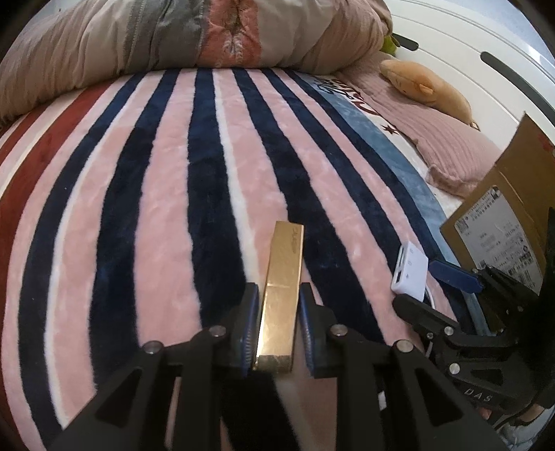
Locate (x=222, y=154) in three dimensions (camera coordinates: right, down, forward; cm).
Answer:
(-4.8, -6.2, 18.0)

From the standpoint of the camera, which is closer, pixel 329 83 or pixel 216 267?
pixel 216 267

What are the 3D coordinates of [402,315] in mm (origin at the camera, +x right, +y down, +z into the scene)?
(86, 61, 124)

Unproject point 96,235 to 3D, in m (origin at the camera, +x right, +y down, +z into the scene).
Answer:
(-0.118, 0.005, 0.107)

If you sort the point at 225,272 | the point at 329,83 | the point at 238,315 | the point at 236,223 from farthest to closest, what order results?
1. the point at 329,83
2. the point at 236,223
3. the point at 225,272
4. the point at 238,315

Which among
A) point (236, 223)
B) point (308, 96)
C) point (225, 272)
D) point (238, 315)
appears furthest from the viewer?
point (308, 96)

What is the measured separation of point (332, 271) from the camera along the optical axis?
137mm

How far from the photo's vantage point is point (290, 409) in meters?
0.081

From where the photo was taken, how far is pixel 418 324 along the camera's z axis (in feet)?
0.357

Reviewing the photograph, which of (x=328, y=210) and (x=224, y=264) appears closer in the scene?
(x=224, y=264)

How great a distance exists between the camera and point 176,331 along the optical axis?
0.092 m

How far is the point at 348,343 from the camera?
66 millimetres

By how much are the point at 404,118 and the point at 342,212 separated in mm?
319

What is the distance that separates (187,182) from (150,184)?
0.096 ft

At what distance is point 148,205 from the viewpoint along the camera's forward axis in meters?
0.131

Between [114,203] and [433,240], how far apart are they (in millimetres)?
291

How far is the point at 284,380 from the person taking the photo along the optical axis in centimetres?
9.0

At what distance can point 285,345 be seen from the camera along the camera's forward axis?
0.094 metres

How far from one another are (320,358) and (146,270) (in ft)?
0.328

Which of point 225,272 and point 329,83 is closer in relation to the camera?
point 225,272

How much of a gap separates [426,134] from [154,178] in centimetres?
39.7

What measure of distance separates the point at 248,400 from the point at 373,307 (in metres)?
0.096

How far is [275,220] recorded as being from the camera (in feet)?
0.493
